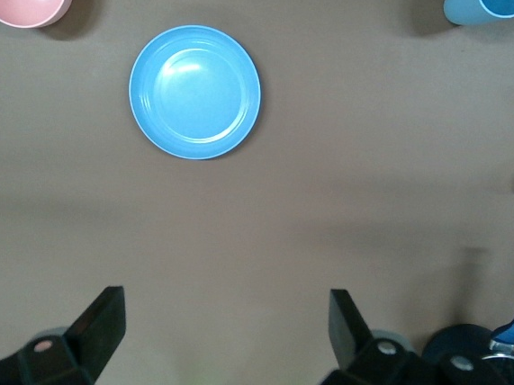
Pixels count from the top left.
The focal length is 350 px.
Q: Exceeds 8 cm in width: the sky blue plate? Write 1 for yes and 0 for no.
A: 1
